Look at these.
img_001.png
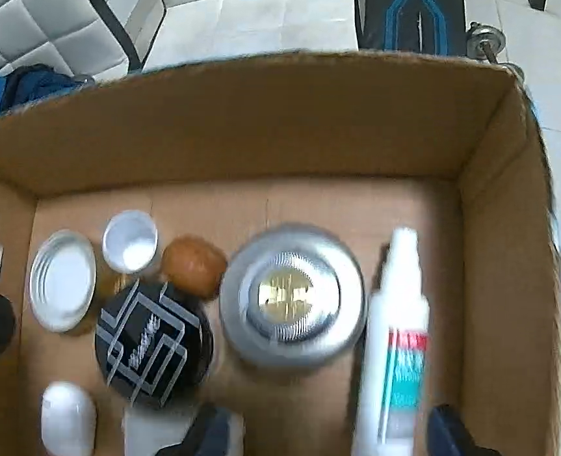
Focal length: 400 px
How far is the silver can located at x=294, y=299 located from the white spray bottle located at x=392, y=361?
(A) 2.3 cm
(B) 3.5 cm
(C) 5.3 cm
C
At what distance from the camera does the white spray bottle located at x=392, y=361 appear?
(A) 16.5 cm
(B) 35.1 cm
A
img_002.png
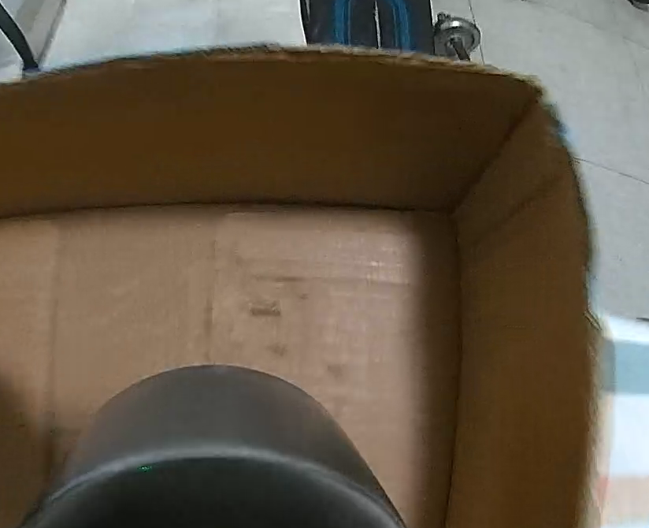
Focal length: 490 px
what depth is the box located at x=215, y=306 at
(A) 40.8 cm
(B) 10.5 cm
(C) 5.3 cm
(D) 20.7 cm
D
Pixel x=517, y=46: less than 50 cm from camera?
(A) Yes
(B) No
B
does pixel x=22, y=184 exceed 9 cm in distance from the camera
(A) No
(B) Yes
B
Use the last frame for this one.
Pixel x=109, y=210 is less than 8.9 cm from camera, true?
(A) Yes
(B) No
B
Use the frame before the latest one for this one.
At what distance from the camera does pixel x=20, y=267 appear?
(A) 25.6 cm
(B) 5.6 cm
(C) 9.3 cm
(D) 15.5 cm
A
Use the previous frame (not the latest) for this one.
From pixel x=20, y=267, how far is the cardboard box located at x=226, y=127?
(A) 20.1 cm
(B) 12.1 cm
A
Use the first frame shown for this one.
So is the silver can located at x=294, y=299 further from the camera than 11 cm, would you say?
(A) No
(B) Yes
B
